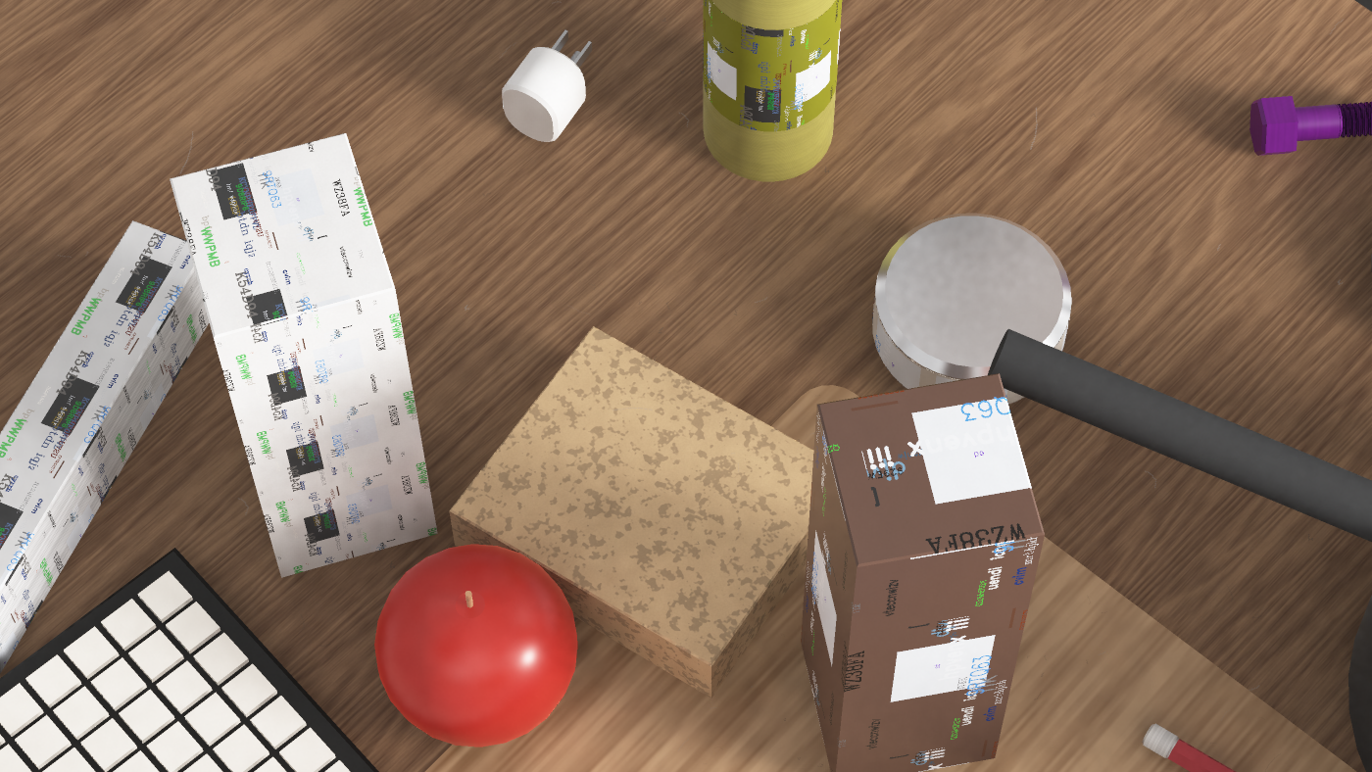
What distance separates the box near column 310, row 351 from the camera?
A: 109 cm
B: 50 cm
A: 109 cm
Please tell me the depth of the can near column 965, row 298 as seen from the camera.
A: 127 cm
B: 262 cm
A: 127 cm
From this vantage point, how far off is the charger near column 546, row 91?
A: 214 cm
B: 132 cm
B: 132 cm
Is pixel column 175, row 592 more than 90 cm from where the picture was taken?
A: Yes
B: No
A: Yes
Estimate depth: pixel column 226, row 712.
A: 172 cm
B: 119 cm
B: 119 cm
